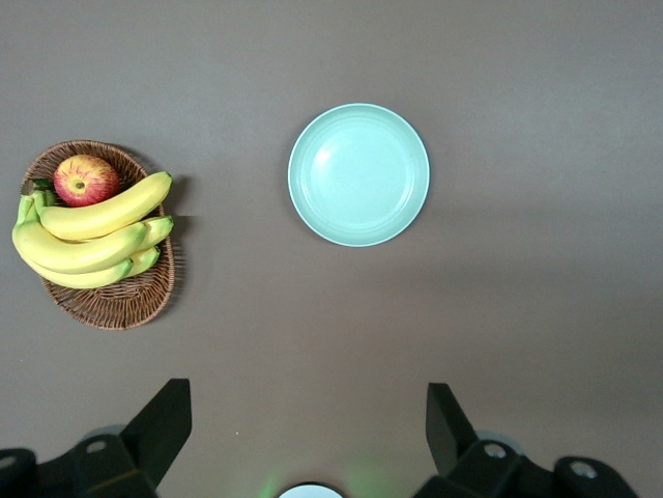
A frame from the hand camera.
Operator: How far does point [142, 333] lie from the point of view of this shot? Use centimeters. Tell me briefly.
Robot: Measured from the camera, point [142, 333] is 64.7 cm away.
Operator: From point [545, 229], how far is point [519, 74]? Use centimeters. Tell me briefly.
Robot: The actual distance between point [545, 229] and point [519, 74] is close to 22.7 cm.
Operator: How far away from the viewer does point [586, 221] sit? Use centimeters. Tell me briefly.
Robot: Point [586, 221] lies at roughly 59.8 cm from the camera.
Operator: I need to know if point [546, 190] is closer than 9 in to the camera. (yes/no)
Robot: no
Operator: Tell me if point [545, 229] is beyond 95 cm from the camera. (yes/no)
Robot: no
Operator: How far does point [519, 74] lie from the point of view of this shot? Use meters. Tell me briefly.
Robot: The depth of point [519, 74] is 0.554 m.
